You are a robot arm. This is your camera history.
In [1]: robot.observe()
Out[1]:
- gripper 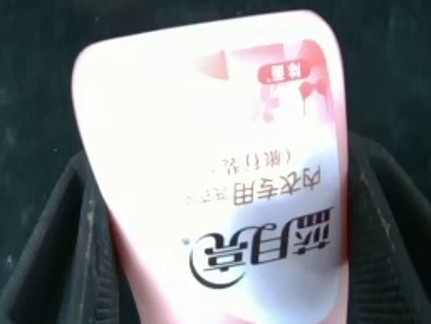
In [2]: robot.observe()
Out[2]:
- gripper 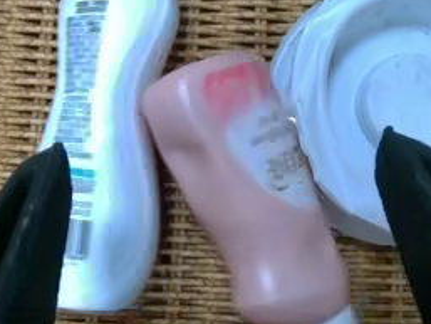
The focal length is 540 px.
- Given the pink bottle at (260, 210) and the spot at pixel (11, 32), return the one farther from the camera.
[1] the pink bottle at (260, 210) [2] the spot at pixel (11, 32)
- 2
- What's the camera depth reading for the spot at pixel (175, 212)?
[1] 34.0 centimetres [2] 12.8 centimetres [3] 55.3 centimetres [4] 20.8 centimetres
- 4
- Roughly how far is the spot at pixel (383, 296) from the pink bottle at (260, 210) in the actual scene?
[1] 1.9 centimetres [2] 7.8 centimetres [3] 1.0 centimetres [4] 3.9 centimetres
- 2
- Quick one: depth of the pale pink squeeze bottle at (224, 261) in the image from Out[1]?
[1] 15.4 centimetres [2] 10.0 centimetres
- 2
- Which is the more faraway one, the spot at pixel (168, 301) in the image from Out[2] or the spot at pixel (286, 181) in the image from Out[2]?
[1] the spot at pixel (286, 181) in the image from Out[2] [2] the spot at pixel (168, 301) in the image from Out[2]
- 2
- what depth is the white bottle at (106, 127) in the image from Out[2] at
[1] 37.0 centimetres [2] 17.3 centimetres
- 2
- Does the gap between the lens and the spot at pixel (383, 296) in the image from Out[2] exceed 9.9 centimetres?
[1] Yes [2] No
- 1
